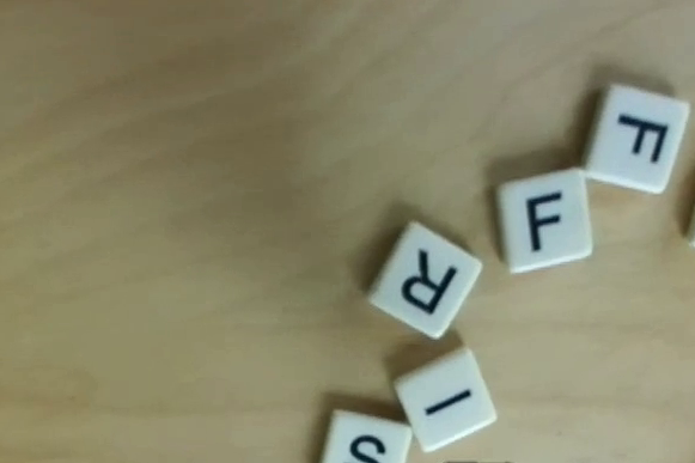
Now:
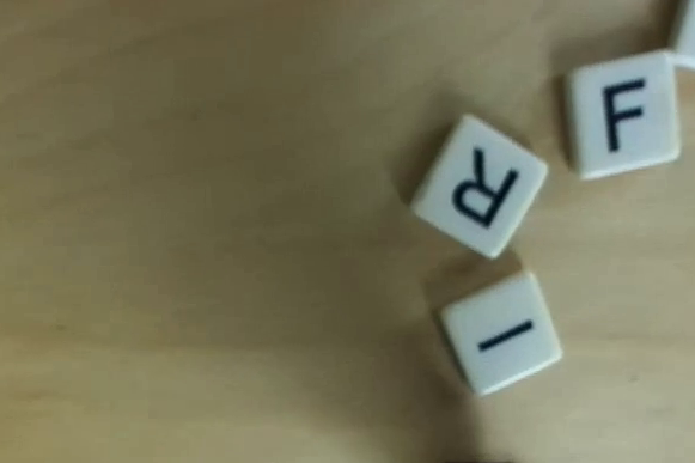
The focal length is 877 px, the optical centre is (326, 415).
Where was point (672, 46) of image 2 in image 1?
[584, 164]
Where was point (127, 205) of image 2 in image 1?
[129, 298]
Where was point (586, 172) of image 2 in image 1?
[514, 268]
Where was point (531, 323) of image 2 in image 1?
[470, 391]
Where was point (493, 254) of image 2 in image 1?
[436, 335]
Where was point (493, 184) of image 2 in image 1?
[435, 279]
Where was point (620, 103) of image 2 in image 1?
[541, 212]
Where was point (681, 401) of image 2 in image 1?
[600, 452]
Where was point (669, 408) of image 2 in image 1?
[590, 458]
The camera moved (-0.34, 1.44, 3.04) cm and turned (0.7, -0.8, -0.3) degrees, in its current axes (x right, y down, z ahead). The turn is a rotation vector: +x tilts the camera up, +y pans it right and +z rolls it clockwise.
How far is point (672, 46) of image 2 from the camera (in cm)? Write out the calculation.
In image 1: (584, 164)
Lens distortion: small
Without the rotation = (584, 164) rotated by (-0.7, 0.8, 0.3) degrees = (598, 176)
Parallax in y = 176 − 46 = 130 px
Pixels from centre = 176 − 415 = -239 px
Depth = (focal length × move down − pixels from centre × move ahead) / parallax = (877 × 1.44 − (-239) × 3.04) / 130 = (1262.88 − (-726.56)) / 130 = 1989.44 / 130 = 15.3 cm
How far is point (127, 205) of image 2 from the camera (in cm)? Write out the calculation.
In image 1: (129, 298)
Lens distortion: small
Without the rotation = (129, 298) rotated by (-0.7, 0.8, 0.3) degrees = (143, 308)
Parallax in y = 308 − 205 = 103 px
Pixels from centre = 308 − 415 = -107 px
Depth = (focal length × move down − pixels from centre × move ahead) / parallax = (877 × 1.44 − (-107) × 3.04) / 103 = (1262.88 − (-325.28)) / 103 = 1588.16 / 103 = 15.4 cm
